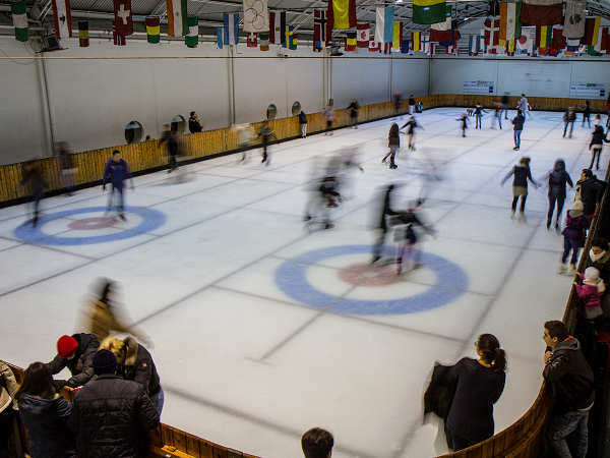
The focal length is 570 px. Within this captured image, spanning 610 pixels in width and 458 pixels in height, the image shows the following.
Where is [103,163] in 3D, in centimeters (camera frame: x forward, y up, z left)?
(1803, 209, 643)

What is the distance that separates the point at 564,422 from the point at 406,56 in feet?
134

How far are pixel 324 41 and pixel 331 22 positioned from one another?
3405mm

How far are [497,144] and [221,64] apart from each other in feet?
42.0

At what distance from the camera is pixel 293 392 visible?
6.57 m

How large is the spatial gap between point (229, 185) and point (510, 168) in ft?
32.3

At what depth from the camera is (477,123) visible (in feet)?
102

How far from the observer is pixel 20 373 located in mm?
5055

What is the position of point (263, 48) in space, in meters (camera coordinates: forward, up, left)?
(23.94, 7.63, 1.74)

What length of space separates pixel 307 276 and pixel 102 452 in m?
6.49

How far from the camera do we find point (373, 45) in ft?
88.4

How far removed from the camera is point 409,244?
390 inches

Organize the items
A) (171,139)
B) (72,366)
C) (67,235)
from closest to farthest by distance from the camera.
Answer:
(72,366)
(67,235)
(171,139)

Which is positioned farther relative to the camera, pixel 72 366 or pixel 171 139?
pixel 171 139

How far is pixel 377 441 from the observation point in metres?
5.67

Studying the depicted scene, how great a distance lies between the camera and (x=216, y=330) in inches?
320

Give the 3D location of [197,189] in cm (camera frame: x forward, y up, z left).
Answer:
(1700, 118, 322)

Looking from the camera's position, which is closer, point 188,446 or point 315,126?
point 188,446

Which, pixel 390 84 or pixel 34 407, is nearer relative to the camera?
pixel 34 407

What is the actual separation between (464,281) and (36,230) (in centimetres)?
955

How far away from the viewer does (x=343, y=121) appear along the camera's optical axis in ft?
105

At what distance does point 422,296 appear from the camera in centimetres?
923

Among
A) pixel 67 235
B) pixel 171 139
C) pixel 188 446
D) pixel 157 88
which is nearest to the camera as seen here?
pixel 188 446
